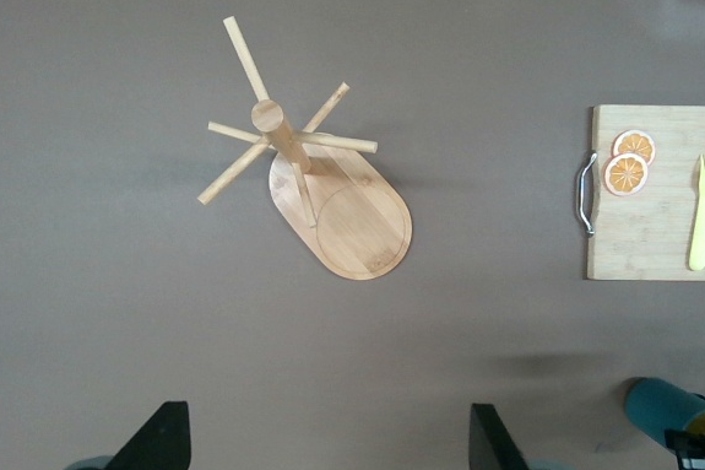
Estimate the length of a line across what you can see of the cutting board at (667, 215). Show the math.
Actual span: about 23.6 cm
Edge pixels: (667, 106), (667, 279)
Span in the image = 279 - 106 = 173 px
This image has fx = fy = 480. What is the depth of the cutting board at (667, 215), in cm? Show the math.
Distance from the camera = focal length * actual span / span in the image = 480 * 23.6 / 173 = 65.5 cm
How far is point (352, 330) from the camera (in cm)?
65.9
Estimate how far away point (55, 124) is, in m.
0.633
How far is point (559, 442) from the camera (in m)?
0.676
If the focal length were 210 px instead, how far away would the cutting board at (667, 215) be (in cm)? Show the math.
Distance from the camera = focal length * actual span / span in the image = 210 * 23.6 / 173 = 28.6 cm
